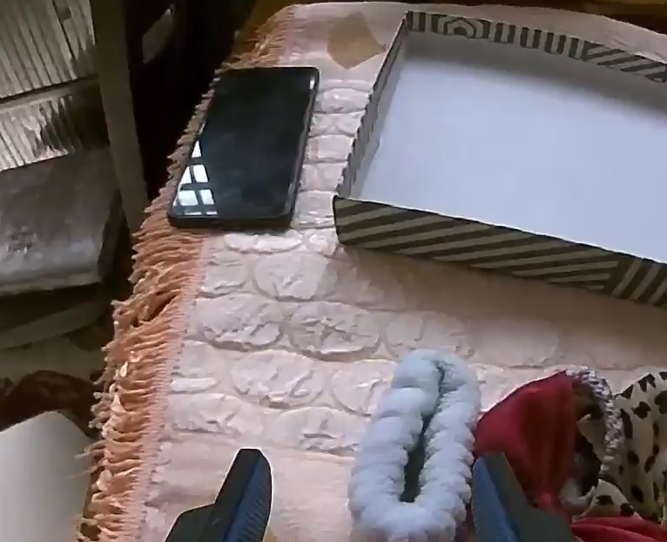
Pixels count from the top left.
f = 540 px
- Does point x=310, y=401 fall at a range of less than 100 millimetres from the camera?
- nope
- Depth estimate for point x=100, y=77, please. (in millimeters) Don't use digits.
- four hundred thirteen millimetres
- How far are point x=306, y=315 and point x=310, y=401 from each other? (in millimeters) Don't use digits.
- forty-four millimetres
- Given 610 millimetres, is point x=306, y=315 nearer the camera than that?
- yep
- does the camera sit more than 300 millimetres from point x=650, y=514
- nope
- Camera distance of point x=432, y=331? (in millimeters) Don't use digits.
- two hundred fifty-four millimetres
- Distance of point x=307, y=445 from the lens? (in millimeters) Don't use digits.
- two hundred twenty-two millimetres
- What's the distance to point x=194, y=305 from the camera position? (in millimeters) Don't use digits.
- two hundred sixty-nine millimetres
